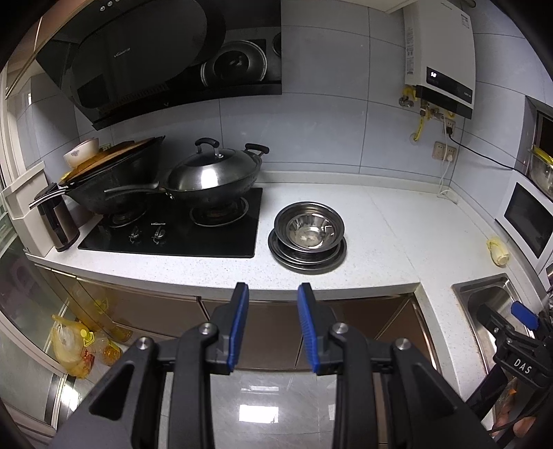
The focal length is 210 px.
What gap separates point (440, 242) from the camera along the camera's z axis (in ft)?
1.802

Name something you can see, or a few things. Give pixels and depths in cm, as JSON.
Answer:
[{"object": "hob", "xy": [173, 235], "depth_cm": 59.1}]

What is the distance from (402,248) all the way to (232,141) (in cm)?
71.8

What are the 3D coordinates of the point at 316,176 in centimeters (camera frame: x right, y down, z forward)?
(17.7, -23.3, 85.6)

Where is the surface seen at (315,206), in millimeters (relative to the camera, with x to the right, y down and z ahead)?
(112, -70, 571)

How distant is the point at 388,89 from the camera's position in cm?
60.4

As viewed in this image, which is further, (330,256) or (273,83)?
(273,83)

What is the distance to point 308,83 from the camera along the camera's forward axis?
2.064 feet

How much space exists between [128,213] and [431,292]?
0.999 metres

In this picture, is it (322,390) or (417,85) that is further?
(322,390)

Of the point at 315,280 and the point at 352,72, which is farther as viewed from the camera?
the point at 352,72

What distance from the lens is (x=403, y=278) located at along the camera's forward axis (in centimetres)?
44.9

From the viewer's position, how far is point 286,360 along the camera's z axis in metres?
0.780

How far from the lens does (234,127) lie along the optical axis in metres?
0.743

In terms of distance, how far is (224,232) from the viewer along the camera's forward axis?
1.957ft

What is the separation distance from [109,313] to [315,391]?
3.329 feet

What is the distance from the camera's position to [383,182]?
0.848 m

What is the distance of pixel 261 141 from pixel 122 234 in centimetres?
62.3
